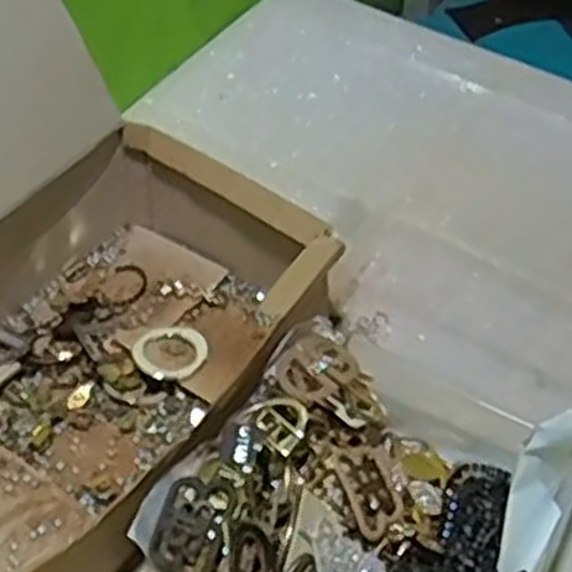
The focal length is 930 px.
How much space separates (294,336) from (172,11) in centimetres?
42.2

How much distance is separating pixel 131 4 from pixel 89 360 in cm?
35.8

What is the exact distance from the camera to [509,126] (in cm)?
81.9

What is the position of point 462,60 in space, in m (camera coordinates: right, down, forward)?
(0.167, -0.213, 0.862)

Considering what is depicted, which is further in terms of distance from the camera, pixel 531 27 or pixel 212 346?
pixel 531 27

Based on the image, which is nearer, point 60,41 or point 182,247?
point 60,41

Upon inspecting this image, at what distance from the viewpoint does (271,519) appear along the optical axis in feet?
1.756

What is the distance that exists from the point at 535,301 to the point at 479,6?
0.583 metres

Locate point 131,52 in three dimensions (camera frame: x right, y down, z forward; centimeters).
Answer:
(-14.2, -21.7, 86.4)

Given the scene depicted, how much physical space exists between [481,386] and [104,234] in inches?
12.47

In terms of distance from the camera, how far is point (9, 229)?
25.51 inches

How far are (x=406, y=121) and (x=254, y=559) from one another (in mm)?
452

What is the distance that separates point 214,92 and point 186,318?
0.272m

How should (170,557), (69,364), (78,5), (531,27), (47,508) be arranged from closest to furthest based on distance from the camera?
(170,557)
(47,508)
(69,364)
(78,5)
(531,27)

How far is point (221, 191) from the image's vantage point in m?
0.647

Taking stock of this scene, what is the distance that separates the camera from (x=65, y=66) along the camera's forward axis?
635 millimetres

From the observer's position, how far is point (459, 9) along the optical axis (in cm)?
116.1

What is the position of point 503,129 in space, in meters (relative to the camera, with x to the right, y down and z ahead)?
(0.193, -0.140, 0.813)

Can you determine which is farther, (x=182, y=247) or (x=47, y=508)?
(x=182, y=247)

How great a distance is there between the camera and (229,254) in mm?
711

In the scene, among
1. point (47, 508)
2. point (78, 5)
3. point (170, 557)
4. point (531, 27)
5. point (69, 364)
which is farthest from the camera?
point (531, 27)

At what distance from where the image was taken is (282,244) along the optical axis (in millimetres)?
637

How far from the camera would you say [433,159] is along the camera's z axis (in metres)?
0.787
